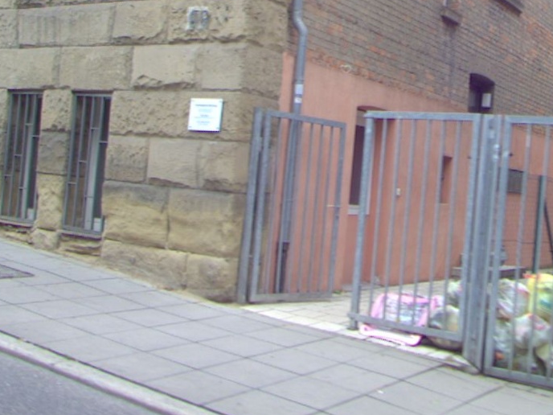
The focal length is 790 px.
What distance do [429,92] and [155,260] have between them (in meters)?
4.73

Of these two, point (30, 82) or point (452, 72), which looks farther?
point (452, 72)

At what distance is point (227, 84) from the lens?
25.2 feet

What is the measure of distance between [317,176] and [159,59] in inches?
78.3

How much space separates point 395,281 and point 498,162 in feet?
13.6

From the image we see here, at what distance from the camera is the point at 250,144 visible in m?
7.73

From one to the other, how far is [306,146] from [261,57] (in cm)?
117

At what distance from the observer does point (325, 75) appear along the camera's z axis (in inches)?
339

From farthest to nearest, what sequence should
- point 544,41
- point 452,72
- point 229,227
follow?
point 544,41 → point 452,72 → point 229,227

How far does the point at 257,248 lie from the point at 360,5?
3.34 m

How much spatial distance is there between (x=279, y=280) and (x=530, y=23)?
8399mm

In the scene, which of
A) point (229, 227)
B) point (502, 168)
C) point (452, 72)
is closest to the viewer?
point (502, 168)

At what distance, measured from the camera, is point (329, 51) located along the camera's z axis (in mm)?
8879

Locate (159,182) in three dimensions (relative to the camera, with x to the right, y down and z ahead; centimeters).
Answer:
(-115, -26, 817)

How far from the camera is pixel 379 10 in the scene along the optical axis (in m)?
9.61

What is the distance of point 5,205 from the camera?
32.4ft

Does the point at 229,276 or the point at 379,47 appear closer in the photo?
the point at 229,276

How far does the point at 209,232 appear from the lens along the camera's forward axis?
772 cm

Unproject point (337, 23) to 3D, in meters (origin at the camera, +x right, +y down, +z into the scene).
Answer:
(0.70, -2.01, 8.91)

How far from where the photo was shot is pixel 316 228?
8601mm

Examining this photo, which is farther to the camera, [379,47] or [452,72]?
[452,72]

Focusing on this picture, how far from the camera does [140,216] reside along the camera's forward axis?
8.32m

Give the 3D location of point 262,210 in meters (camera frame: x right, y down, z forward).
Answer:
(-0.12, 0.02, 7.81)
